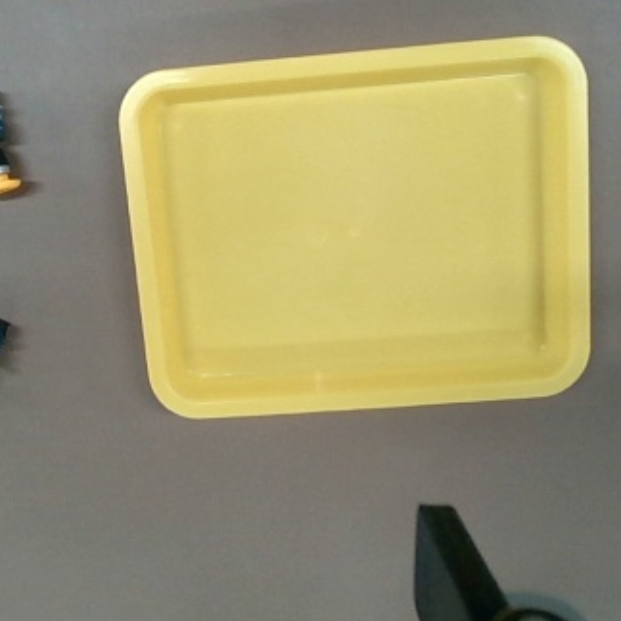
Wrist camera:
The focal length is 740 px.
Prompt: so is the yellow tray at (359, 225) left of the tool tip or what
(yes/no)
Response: No.

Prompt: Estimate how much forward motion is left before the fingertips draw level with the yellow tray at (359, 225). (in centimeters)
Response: Approx. 41.0 centimeters.

